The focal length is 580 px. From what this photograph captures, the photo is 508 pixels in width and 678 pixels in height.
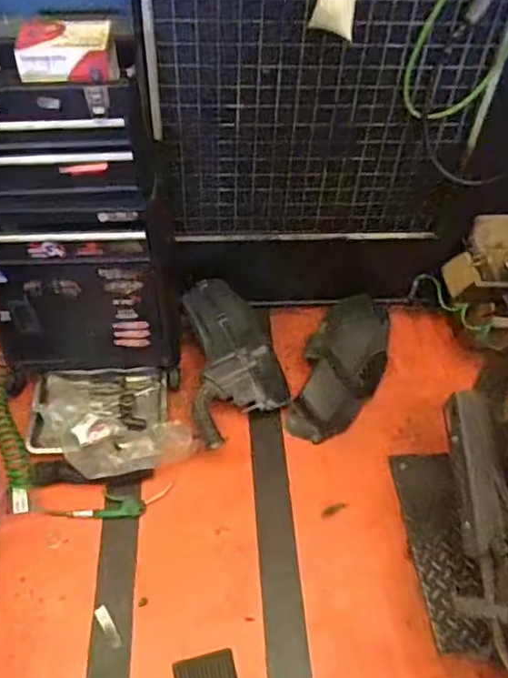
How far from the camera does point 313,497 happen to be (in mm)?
1573

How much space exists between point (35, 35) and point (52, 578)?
1235 millimetres

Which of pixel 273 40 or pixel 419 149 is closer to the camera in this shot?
pixel 273 40

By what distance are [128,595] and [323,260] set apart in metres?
1.143

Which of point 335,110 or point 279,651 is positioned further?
point 335,110

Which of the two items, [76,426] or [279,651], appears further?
[76,426]

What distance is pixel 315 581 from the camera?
1430mm

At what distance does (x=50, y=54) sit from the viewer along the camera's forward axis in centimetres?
116.7

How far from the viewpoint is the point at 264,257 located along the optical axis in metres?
1.825

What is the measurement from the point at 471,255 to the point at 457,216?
0.150 meters

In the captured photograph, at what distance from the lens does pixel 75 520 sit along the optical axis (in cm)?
148.4

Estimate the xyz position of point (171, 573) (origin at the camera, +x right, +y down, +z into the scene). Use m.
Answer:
(-0.201, 0.570, 1.383)

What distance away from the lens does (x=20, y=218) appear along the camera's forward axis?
1368 mm

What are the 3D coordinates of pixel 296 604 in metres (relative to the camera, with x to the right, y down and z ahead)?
(0.103, 0.643, 1.385)

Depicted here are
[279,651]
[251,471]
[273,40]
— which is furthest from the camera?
[251,471]

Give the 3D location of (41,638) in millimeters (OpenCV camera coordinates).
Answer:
(-493, 694, 1310)

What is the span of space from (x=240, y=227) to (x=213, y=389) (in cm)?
50.7

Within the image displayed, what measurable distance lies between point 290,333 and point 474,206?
26.86 inches

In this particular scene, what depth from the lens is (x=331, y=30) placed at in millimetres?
1399

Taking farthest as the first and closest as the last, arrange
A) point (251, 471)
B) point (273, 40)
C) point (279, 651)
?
point (251, 471) > point (273, 40) > point (279, 651)

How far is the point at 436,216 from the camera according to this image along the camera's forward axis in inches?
71.15

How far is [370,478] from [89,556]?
0.784 m

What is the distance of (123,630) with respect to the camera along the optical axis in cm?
131.2
